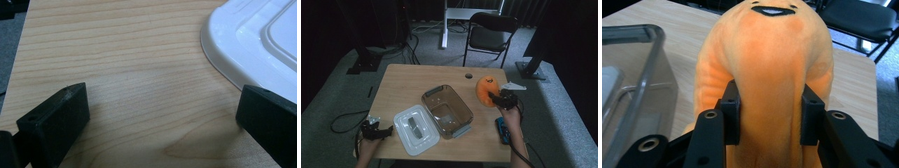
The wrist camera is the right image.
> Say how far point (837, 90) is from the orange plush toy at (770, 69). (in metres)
Straight line: 0.303 m.
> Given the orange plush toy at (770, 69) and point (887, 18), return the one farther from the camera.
Point (887, 18) sits farther back.
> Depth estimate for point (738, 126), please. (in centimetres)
Depth: 8.1 cm.
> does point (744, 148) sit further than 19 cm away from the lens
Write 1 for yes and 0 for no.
0
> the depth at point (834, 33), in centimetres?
Roughly 146.2 cm from the viewpoint.
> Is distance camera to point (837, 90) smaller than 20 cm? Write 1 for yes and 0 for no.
0
